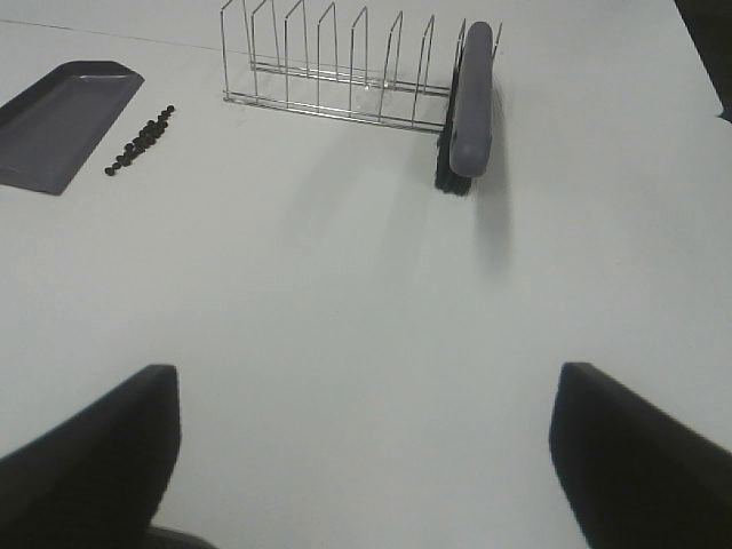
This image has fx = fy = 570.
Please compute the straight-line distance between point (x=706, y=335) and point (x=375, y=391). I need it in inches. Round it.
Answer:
Approx. 10in
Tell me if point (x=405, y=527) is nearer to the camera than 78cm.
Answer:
Yes
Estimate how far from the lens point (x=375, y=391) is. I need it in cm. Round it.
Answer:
Approx. 40cm
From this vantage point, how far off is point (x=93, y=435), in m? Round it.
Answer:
Approx. 0.09m
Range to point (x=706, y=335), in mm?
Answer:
Approx. 450mm
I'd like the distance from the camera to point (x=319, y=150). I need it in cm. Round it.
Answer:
Approx. 60cm
